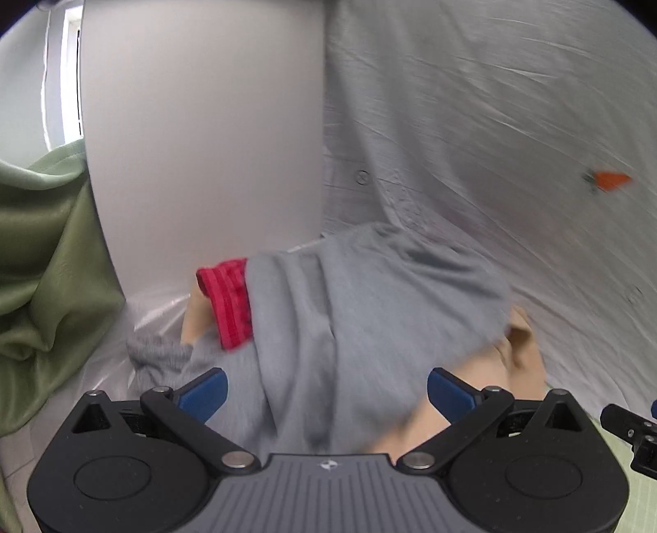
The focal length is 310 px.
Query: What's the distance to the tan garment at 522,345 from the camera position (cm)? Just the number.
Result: 36.2
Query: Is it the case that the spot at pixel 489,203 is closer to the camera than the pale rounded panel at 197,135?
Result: Nope
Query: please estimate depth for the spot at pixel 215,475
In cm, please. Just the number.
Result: 5.7
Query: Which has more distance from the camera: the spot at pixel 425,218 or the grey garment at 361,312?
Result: spot at pixel 425,218
